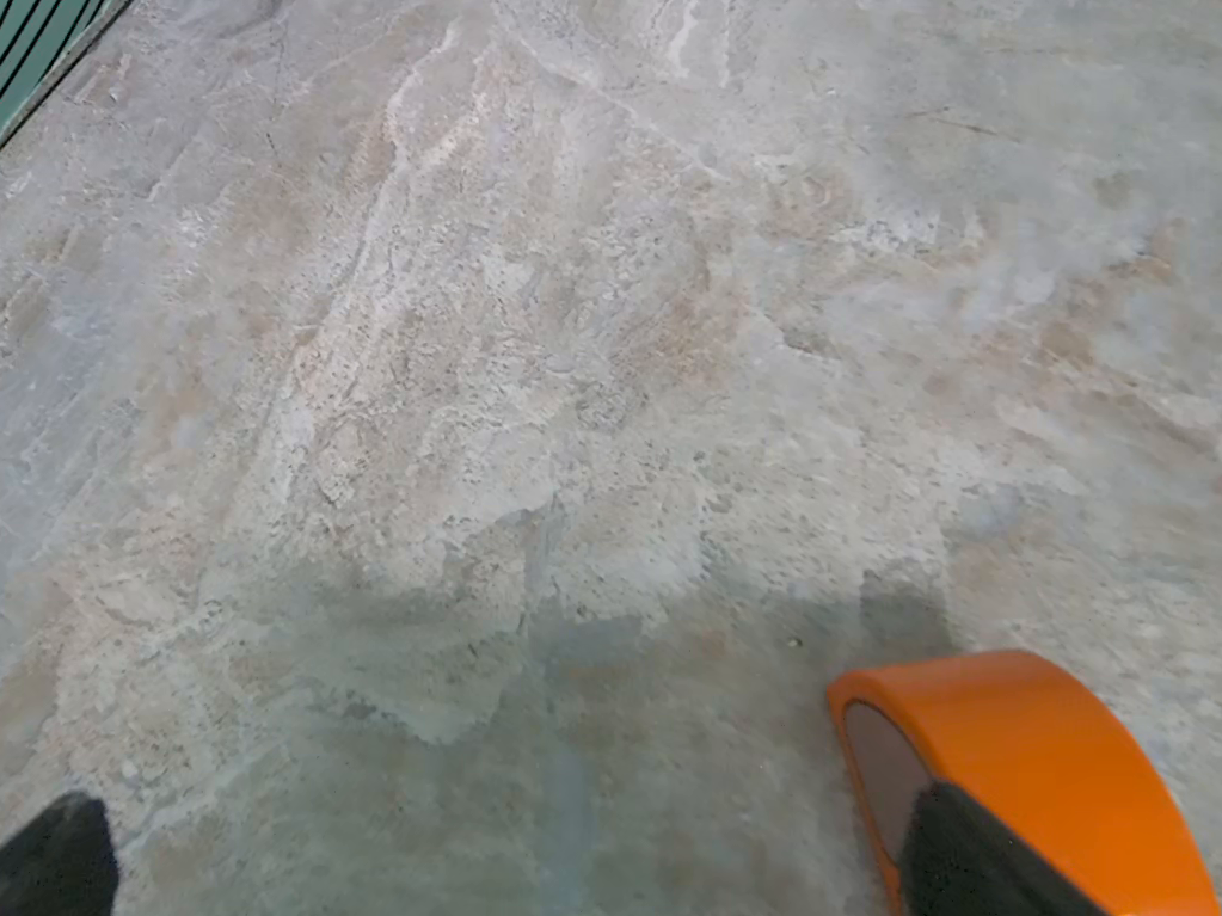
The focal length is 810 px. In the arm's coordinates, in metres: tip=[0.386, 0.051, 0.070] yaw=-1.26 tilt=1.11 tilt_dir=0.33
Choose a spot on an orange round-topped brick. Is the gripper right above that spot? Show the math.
Orange round-topped brick: pixel (1038, 743)
Where the gripper would land: (521, 880)
Gap right in the image ≈ 0.083 m
Gap up in the image ≈ 0.013 m
Image right, in the arm's axes = (cos(yaw), sin(yaw)) = (cos(-1.26), sin(-1.26)) = (0.306, -0.952)
Image up, in the arm's axes = (-sin(yaw), cos(yaw)) = (0.952, 0.306)
Move = gap right * image right + gap up * image up = 0.083 * (0.306, -0.952) + 0.013 * (0.952, 0.306) = (0.038, -0.075) m
Goal = tip + move = (0.386, 0.051) + (0.038, -0.075) = (0.424, -0.024) m
Distance to move = sqrt(0.038^2 + (-0.075)^2) = 0.084 m
Lined up (within 0.02 m)? 0.084 >= 0.02, so no
